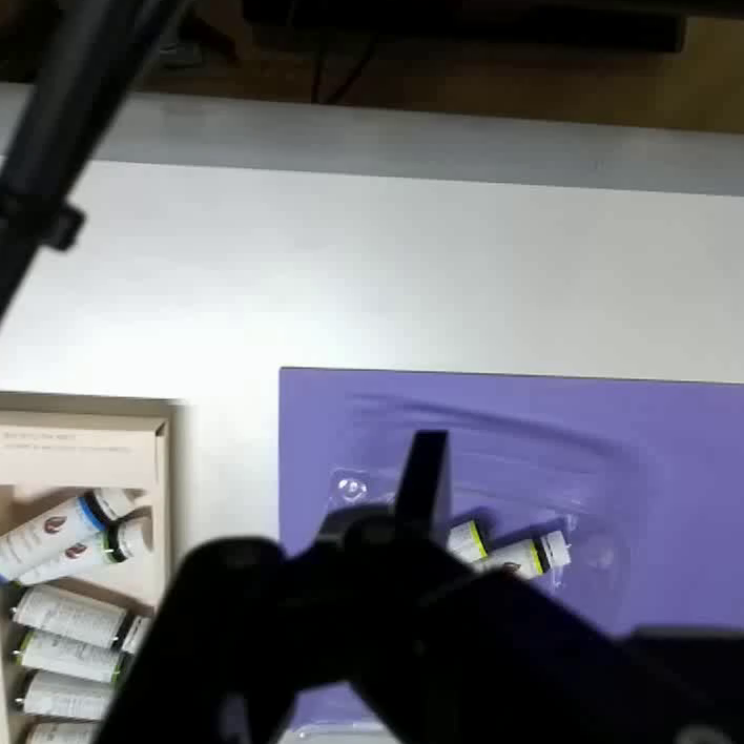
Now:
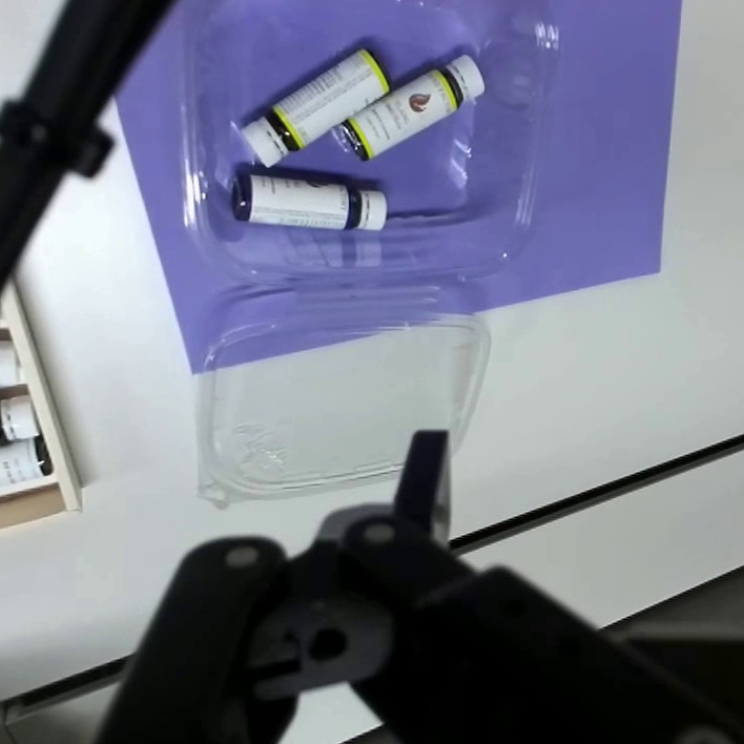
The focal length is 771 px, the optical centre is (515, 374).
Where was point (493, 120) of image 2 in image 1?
[580, 579]
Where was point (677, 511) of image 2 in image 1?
out of view
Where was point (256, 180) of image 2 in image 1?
hidden
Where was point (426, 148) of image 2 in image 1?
hidden
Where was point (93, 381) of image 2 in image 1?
hidden
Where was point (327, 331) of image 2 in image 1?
hidden
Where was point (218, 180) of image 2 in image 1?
hidden
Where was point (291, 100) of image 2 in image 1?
hidden
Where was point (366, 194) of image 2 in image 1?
hidden
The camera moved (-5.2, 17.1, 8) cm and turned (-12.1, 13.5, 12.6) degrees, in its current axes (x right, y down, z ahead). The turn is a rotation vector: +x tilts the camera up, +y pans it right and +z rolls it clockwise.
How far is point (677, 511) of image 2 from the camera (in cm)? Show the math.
Match in image 1: out of view, so can't triangulate
Estimated depth ≈ 70.4 cm
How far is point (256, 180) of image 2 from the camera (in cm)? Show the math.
Match in image 1: hidden, so can't triangulate
Estimated depth ≈ 39.4 cm
